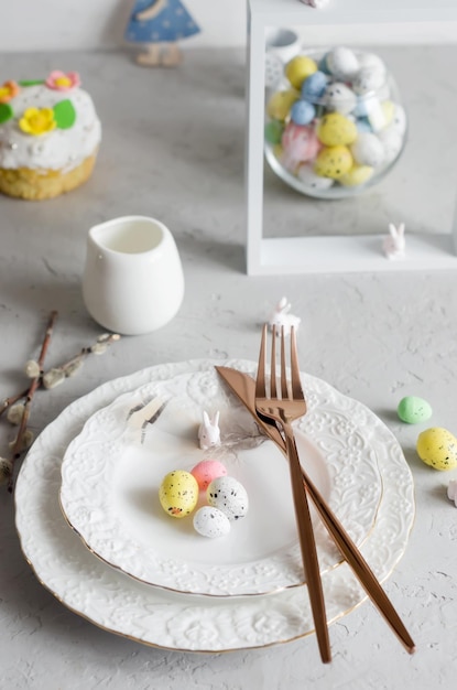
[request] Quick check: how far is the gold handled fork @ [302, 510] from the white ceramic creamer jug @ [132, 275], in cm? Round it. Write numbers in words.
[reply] Twenty-seven centimetres.
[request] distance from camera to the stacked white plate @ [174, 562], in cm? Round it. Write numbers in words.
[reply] Ninety-four centimetres.
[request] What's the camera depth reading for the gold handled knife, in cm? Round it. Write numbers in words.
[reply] Ninety-five centimetres.
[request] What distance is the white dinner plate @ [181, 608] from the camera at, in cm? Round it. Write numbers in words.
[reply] Ninety-three centimetres.
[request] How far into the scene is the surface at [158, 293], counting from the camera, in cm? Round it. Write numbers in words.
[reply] One hundred sixteen centimetres.
